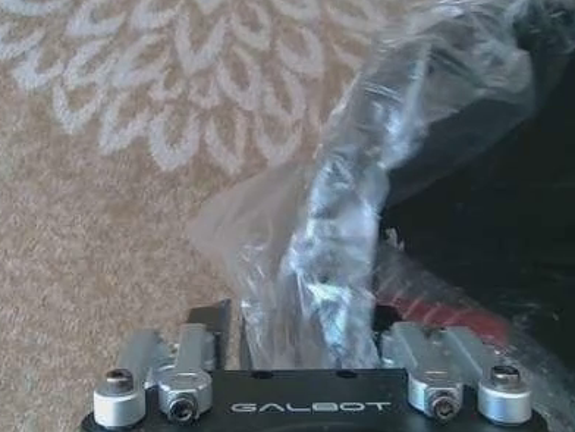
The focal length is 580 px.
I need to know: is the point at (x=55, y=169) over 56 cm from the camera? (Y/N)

N.

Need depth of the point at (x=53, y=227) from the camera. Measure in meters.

Around 0.417 m.

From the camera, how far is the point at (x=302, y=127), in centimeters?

Around 47.1 cm.

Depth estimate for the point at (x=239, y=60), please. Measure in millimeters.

Around 483 mm.

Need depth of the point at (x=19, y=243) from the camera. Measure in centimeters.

Around 40.9 cm.

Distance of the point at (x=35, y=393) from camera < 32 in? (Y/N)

Y.

